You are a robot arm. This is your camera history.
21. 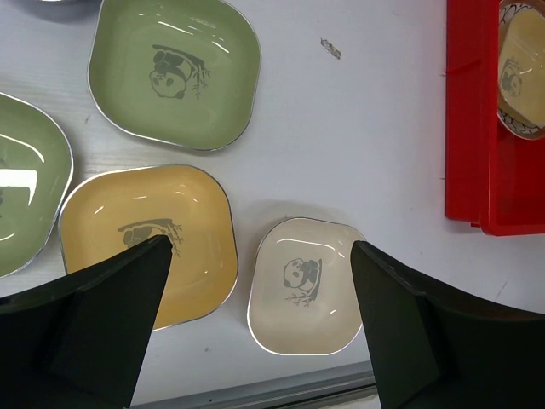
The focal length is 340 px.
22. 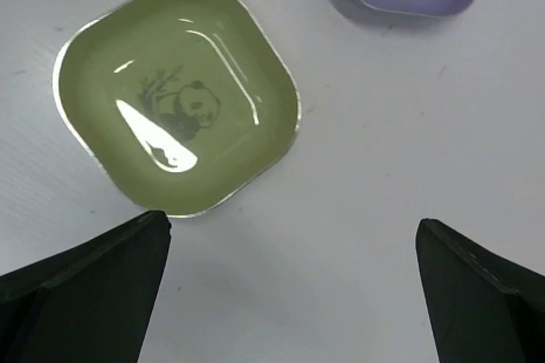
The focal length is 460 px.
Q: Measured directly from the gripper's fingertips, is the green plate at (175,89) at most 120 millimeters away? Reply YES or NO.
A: NO
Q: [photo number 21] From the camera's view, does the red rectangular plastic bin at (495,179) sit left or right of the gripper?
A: right
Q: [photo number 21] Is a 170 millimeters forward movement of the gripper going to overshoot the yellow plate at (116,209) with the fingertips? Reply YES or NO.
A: YES
